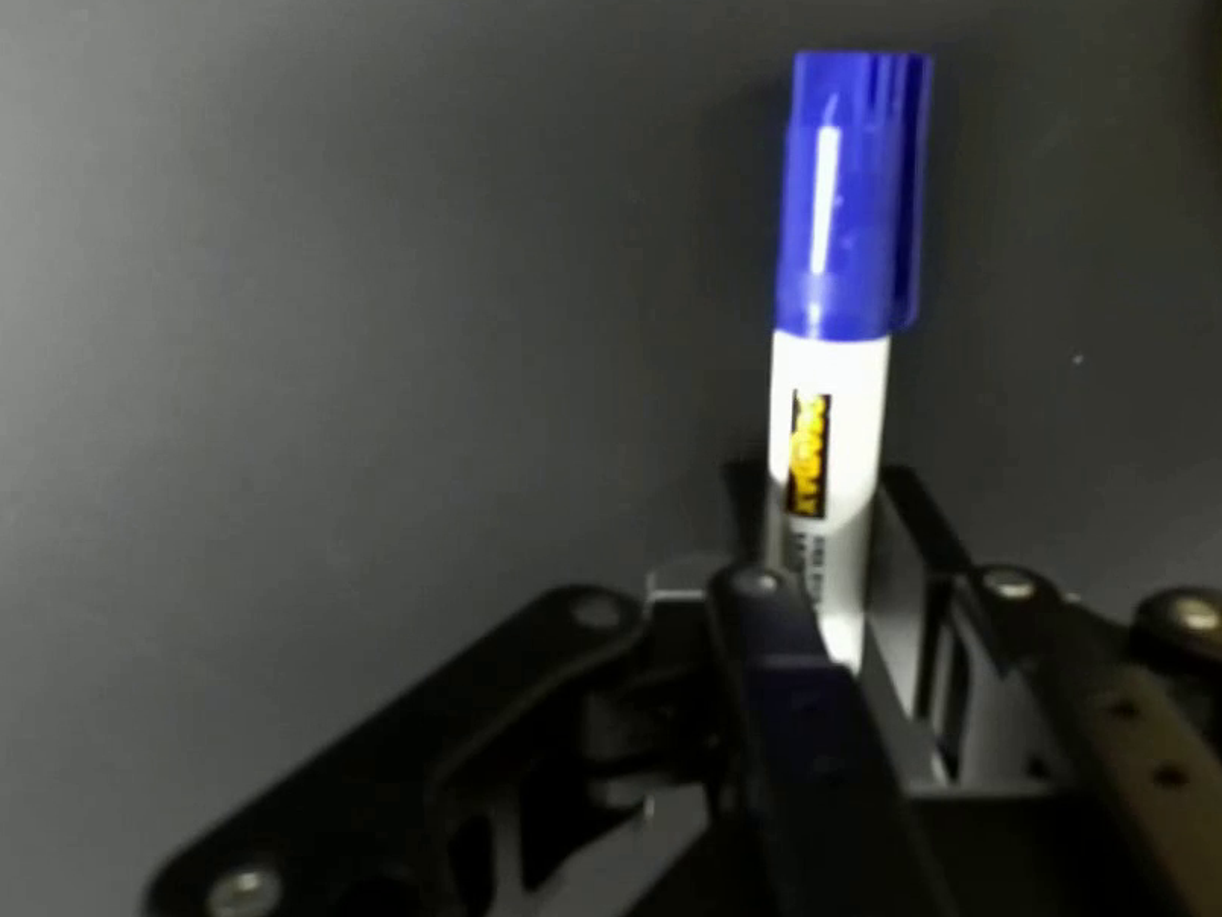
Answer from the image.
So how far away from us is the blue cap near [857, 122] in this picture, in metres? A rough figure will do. 0.14 metres
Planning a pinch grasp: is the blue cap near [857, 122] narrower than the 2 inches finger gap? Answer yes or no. yes
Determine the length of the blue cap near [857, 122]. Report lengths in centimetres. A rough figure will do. 4 centimetres
